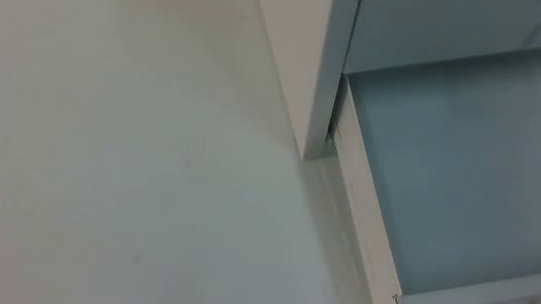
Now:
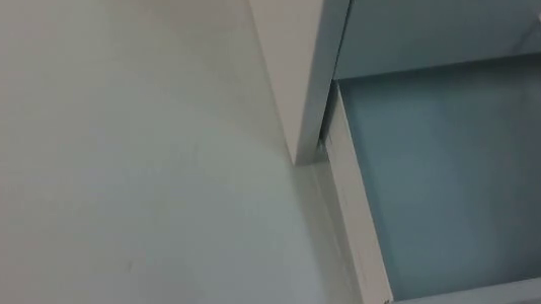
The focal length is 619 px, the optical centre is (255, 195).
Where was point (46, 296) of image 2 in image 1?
[55, 288]
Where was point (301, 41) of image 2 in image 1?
[311, 34]
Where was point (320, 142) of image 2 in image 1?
[329, 136]
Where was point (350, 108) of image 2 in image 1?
[359, 103]
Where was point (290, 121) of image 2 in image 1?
[299, 115]
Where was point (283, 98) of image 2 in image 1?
[292, 93]
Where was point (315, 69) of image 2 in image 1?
[325, 63]
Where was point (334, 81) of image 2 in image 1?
[344, 75]
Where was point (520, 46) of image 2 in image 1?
[531, 40]
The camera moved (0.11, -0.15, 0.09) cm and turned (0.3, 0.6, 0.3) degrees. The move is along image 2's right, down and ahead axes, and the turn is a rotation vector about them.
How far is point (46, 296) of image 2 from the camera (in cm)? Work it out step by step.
Same point in image 1: (55, 288)
Lens distortion: small
With the camera's turn undone = (55, 288) rotated by (-0.3, -0.6, -0.3) degrees = (48, 293)
Disparity in y = 293 - 296 = -3 px, too small to triangulate
Estimated depth: about 41.7 cm
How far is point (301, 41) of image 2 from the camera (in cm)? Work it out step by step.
Same point in image 1: (311, 34)
Lens distortion: small
With the camera's turn undone = (311, 34) rotated by (-0.3, -0.6, -0.3) degrees = (304, 37)
Disparity in y = 37 - 41 = -4 px, too small to triangulate
Estimated depth: about 37.4 cm
